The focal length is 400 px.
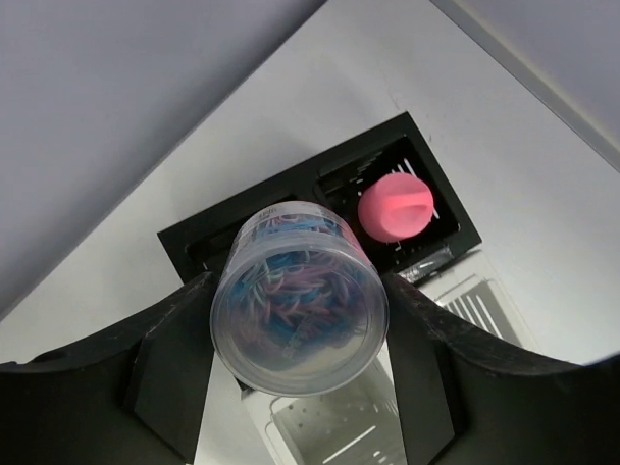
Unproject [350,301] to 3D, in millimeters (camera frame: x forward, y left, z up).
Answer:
(128, -13, -22)

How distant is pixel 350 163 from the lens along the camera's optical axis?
27.0 centimetres

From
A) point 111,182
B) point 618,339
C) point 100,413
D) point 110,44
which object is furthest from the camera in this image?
point 618,339

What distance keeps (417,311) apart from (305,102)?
347 mm

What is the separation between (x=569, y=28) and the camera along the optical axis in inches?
16.81

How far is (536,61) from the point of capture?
47.9 cm

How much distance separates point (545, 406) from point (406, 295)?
0.070m

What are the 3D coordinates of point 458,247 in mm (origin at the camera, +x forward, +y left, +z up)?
(273, -102, -10)

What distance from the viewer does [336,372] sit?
0.418ft

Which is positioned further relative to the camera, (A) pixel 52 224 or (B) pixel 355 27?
(B) pixel 355 27

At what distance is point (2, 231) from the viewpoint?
29.0 cm

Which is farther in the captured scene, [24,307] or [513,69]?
[513,69]

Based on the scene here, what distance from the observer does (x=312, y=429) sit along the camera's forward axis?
0.339 meters

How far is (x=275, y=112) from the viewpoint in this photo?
40.4cm

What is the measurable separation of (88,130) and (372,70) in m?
0.288

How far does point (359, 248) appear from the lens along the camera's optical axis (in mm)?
143

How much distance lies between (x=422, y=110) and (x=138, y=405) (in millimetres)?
422

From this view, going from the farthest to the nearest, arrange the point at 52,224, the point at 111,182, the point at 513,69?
the point at 513,69 → the point at 111,182 → the point at 52,224

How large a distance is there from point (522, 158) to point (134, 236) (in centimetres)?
41.8

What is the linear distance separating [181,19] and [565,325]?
0.463m

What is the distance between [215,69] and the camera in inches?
14.97

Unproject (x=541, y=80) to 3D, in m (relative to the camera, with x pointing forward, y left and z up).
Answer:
(0.488, -0.288, 0.189)

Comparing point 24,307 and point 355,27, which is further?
point 355,27
